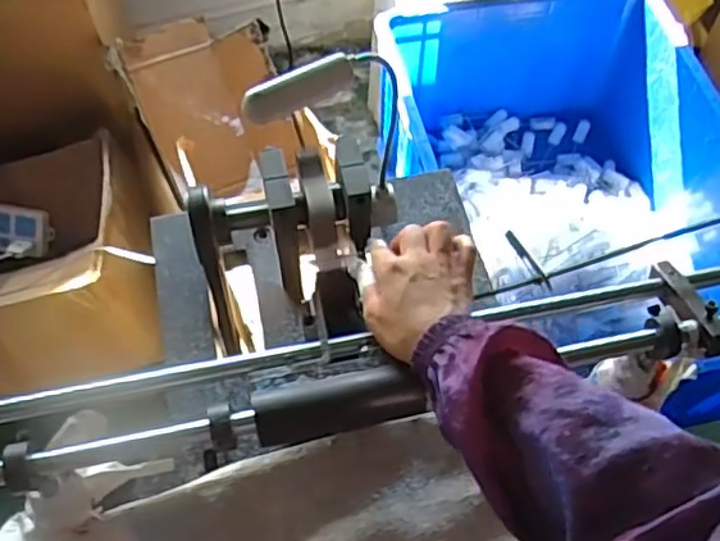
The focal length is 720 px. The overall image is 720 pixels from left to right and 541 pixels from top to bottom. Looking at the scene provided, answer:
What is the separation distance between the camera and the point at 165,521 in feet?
1.85

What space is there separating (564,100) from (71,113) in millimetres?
839

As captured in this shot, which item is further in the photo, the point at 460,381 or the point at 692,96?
the point at 692,96

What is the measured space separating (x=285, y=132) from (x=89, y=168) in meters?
0.35

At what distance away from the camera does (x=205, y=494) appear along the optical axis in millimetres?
563

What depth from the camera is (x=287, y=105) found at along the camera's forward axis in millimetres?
480

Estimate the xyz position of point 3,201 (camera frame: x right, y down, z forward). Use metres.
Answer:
(-0.614, -0.116, 1.273)

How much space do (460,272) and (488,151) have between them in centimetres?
66.9

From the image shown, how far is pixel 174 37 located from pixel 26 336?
1.826 feet

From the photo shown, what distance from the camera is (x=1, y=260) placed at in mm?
1238

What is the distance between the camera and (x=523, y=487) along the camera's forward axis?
0.43m

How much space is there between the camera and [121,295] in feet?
3.77

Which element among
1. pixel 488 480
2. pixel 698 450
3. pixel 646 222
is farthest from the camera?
pixel 646 222

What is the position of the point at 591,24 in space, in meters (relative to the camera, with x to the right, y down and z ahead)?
(0.349, -0.368, 1.108)

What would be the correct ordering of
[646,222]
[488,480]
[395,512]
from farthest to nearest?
[646,222] > [395,512] > [488,480]

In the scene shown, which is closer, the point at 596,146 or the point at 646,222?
the point at 646,222

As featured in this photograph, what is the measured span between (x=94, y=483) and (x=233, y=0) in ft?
4.16

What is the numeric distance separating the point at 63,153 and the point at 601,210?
0.88 m

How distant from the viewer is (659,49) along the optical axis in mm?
1013

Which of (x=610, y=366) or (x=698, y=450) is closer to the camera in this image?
(x=698, y=450)

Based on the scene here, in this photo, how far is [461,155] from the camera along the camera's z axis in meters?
1.15

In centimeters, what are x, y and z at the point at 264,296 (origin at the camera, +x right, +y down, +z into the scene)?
(-8.8, 2.5, 67.3)

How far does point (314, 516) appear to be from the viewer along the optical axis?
0.57m
